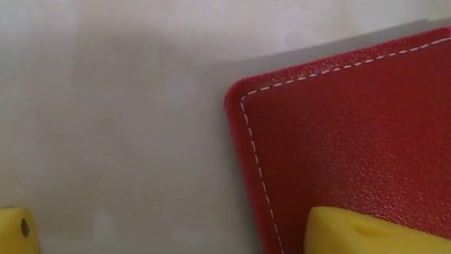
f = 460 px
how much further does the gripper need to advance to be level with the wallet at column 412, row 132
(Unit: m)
0.018 m
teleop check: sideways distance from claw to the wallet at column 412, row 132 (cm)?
5.7 cm right
